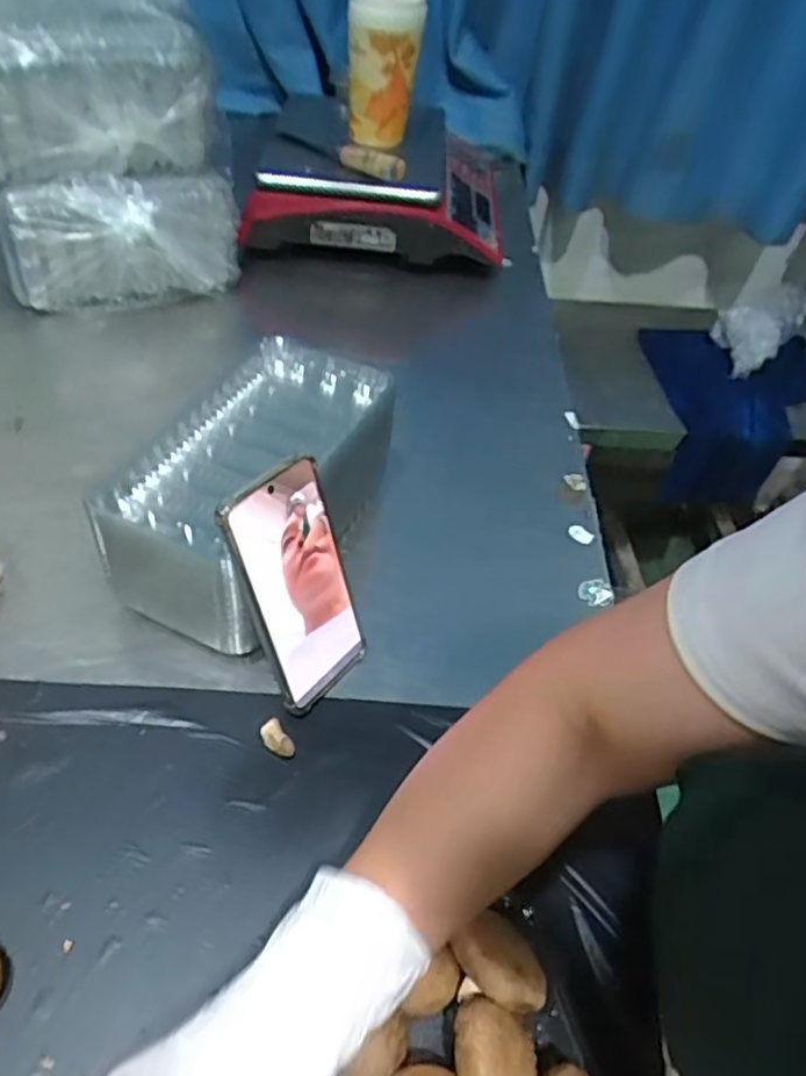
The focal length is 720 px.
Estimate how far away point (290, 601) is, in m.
0.446
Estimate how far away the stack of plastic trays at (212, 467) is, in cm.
54.8
